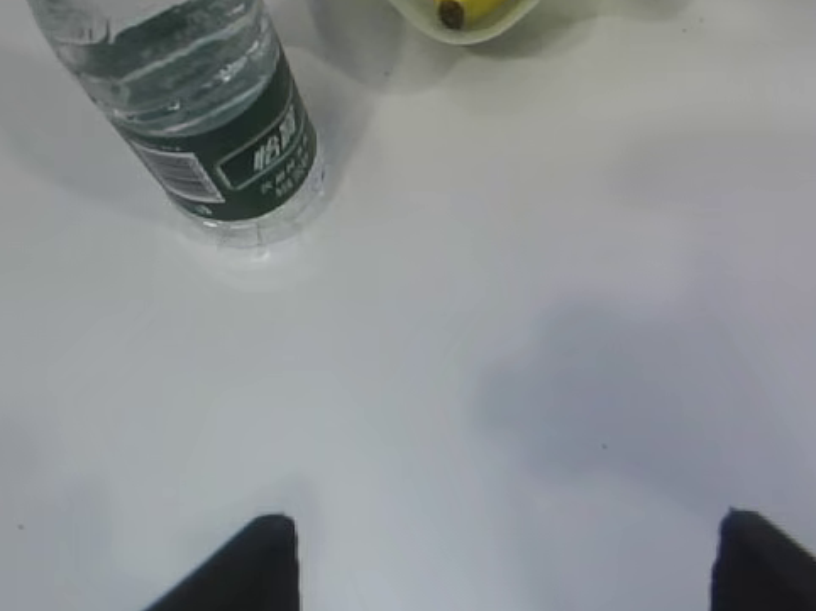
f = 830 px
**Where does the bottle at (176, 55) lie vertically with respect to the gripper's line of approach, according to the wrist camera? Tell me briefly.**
67 mm up relative to the gripper axis.

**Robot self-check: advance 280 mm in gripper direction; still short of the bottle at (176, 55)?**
no

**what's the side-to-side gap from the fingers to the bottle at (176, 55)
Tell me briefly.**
Around 86 mm to the left.

